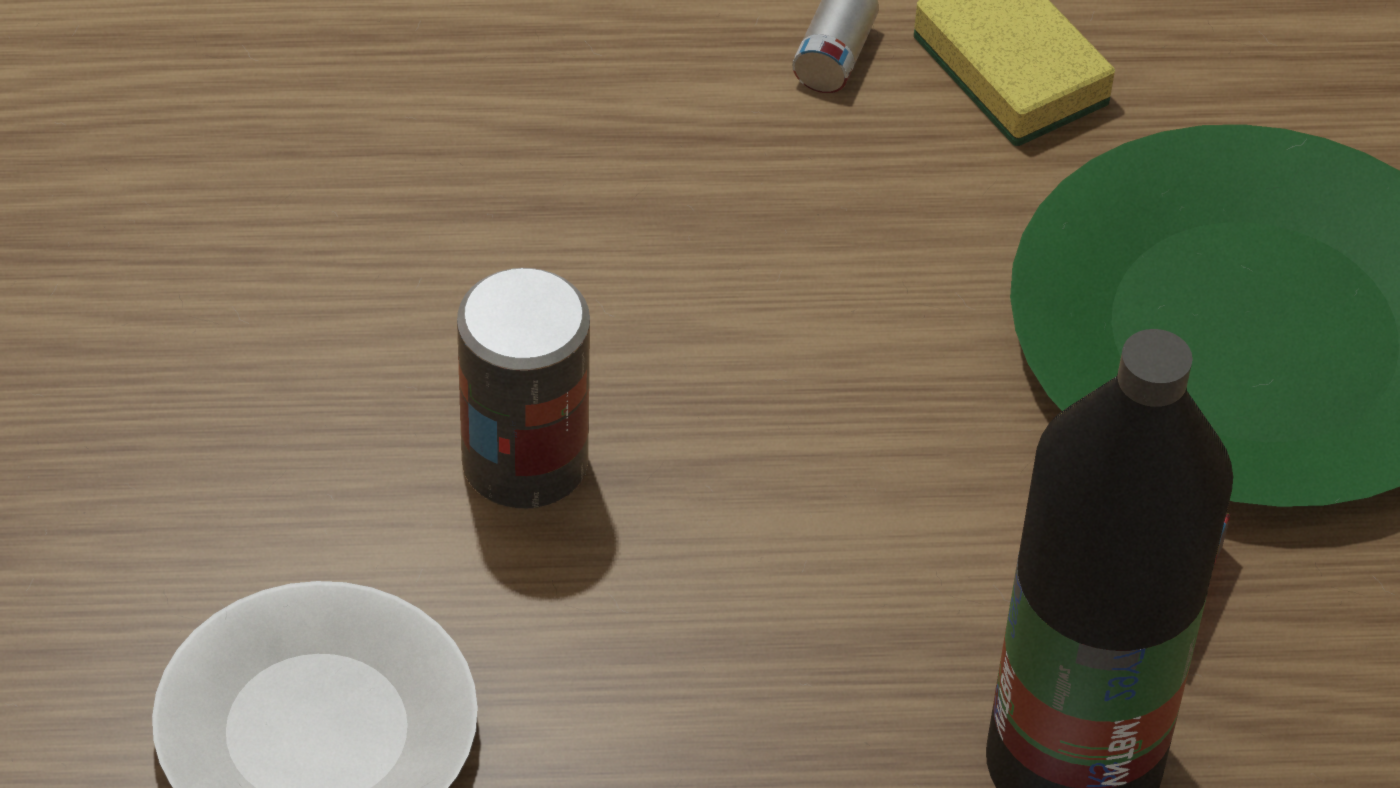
A straight line from the spot at (991, 512) to the plate located at (1240, 290) would be 21 centimetres long.
Along the camera's viewing axis, the bottle located at (1110, 579) is 157 centimetres out.
The actual distance between the can located at (524, 387) and the spot at (1192, 106) is close to 49 centimetres.
From the look of it, the spot at (1028, 587) is 162 centimetres from the camera.
In camera coordinates, the spot at (1351, 429) has a depth of 189 centimetres.
The estimated depth of the plate located at (1240, 290) from the camera is 195 centimetres.
The spot at (1192, 106) is at a depth of 205 centimetres.
The can located at (524, 387) has a depth from the camera of 177 centimetres.
